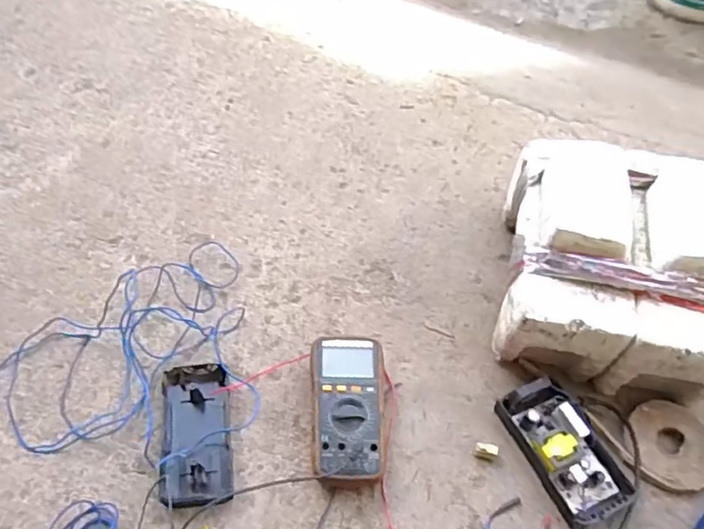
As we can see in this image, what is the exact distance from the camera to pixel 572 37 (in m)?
1.316

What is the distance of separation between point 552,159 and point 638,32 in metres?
0.694

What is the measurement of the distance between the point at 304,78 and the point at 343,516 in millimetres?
762

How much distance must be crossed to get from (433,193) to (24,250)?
0.636 meters

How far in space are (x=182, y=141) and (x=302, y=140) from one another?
0.662ft

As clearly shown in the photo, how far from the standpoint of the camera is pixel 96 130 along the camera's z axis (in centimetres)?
99.6

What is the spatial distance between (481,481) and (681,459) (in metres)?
0.254

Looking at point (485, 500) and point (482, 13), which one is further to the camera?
point (482, 13)

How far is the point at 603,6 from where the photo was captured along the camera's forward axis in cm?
136.4

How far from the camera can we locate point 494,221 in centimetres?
96.6

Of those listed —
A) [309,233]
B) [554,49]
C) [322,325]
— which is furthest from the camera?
[554,49]

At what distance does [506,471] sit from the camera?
0.740m

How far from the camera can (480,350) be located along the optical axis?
2.730 feet

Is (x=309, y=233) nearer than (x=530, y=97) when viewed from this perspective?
Yes

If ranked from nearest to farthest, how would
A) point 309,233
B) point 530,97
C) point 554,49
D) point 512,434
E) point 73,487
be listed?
point 73,487, point 512,434, point 309,233, point 530,97, point 554,49

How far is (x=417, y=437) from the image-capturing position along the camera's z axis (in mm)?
748

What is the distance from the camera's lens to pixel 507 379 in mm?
815

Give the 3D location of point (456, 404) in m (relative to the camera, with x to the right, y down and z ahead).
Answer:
(0.135, 0.186, 0.783)

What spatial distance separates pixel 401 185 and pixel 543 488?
50.1 cm

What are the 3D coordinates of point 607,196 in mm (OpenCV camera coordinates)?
(314, -82, 776)

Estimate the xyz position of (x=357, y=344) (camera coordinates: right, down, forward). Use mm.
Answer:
(4, 104, 763)

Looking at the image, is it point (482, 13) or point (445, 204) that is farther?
point (482, 13)

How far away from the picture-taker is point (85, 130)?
3.268 ft
